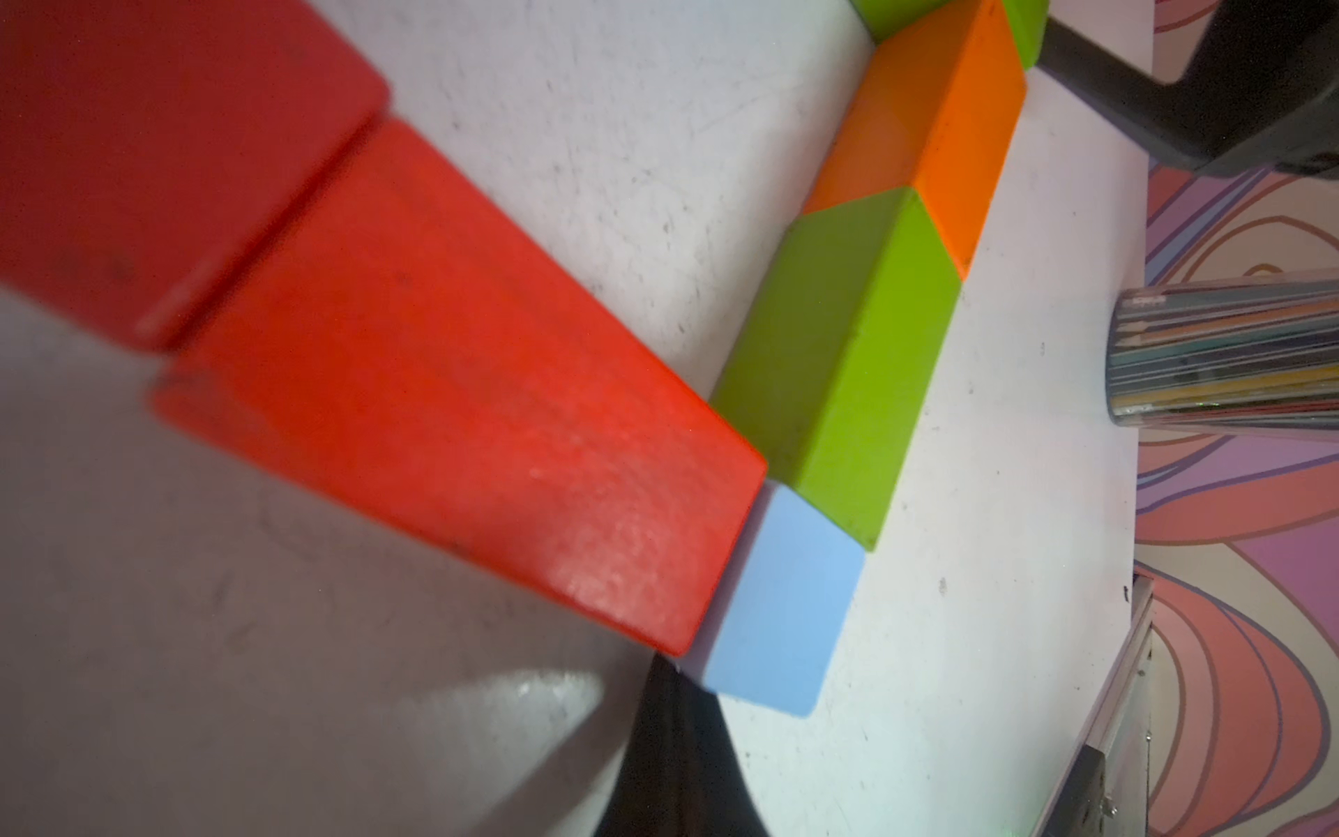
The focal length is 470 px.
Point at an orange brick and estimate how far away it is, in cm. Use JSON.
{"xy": [932, 117], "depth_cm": 9.5}
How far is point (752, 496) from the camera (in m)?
0.068
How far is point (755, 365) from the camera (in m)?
0.091
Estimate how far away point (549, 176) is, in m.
0.073
